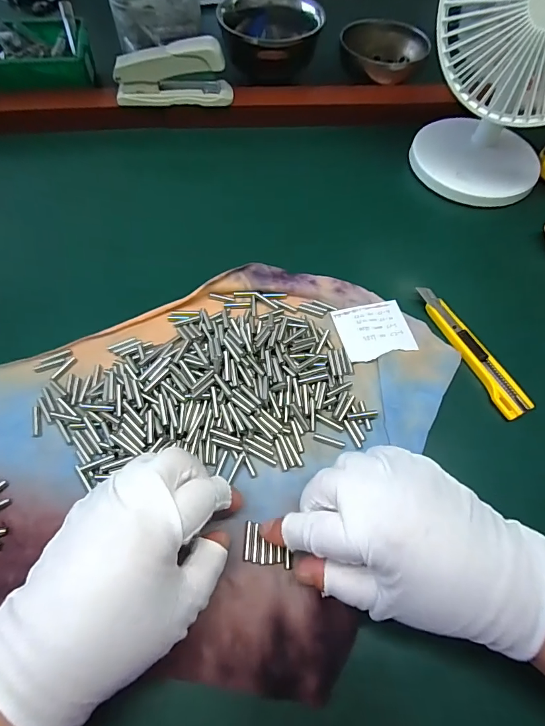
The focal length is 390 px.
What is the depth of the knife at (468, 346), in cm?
32.1
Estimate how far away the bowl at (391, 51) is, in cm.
49.4
